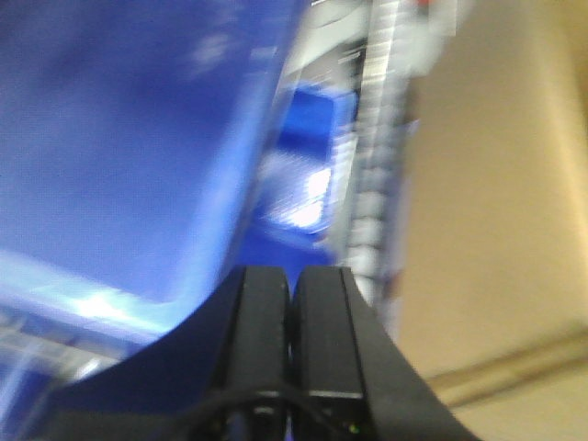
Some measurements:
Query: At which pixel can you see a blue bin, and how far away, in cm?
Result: [119, 147], 42.1 centimetres
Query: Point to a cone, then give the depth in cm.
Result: I don't see a cone.
